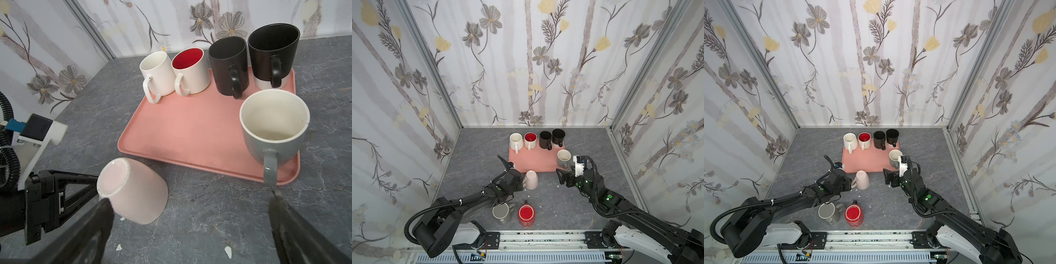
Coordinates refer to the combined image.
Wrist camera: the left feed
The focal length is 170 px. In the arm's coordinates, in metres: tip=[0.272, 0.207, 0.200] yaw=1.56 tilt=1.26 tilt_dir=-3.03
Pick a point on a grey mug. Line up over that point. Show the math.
Grey mug: pixel (274, 129)
Going straight down, the gripper lands at: (236, 251)
Error right in the picture: about 0.094 m
Error up in the picture: about 0.136 m
Picture right, in the arm's axes = (cos(yaw), sin(yaw)) = (cos(1.56), sin(1.56)) = (0.011, 1.000)
Picture up, in the arm's axes = (-sin(yaw), cos(yaw)) = (-1.000, 0.011)
Move = error right * picture right + error up * picture up = 0.094 * (0.011, 1.000) + 0.136 * (-1.000, 0.011) = (-0.135, 0.095) m
New position = tip + move = (0.272, 0.207) + (-0.135, 0.095) = (0.137, 0.302) m
Distance to move = sqrt((-0.135)^2 + 0.095^2) = 0.165 m
Lined up before the move (within 0.02 m)? 0.165 >= 0.02, so no
